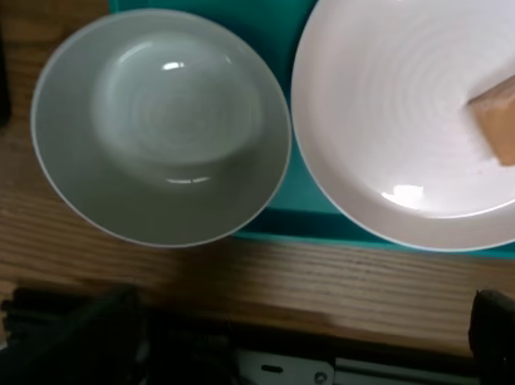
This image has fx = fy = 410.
The separation between the fingertips and the white bowl @ <160, 117> measures 17.2 centimetres.
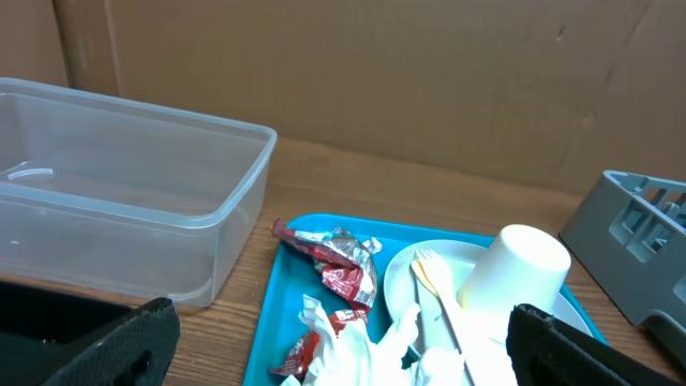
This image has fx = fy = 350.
The separation between the fingertips and the napkin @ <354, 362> measures 13.0 centimetres.
